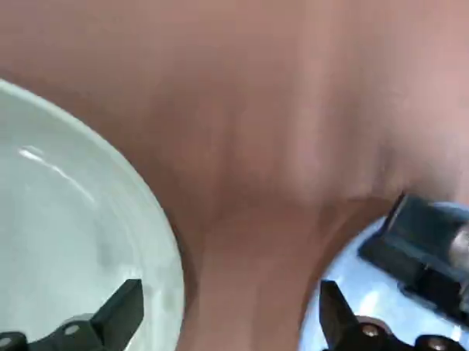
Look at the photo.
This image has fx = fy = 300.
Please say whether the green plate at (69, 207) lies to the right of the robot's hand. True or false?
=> False
